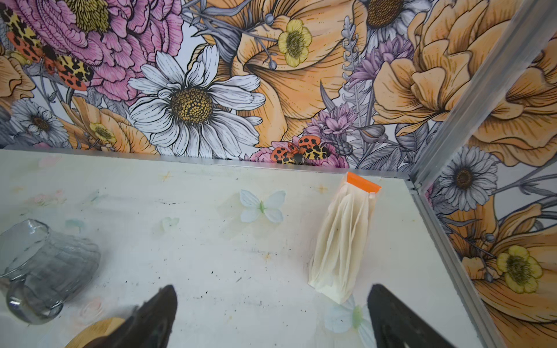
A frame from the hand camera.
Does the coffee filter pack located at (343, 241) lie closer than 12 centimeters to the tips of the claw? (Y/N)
N
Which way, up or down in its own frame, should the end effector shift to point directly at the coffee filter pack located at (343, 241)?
down
